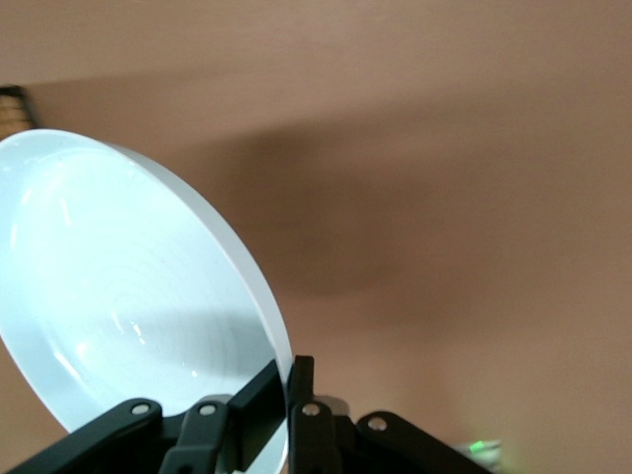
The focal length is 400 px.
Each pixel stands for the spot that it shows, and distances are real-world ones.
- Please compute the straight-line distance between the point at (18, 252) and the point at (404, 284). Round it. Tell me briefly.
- Estimated: 0.39 meters.
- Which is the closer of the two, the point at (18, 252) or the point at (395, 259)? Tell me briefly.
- The point at (18, 252) is nearer.
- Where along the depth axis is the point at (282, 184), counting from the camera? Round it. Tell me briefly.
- Roughly 0.44 meters from the viewpoint.
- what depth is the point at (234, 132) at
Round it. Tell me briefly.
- 0.42 meters or so.
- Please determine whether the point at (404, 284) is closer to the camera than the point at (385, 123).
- No
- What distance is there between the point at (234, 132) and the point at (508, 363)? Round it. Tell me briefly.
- About 0.45 meters.
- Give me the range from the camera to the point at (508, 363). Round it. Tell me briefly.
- Roughly 0.52 meters.
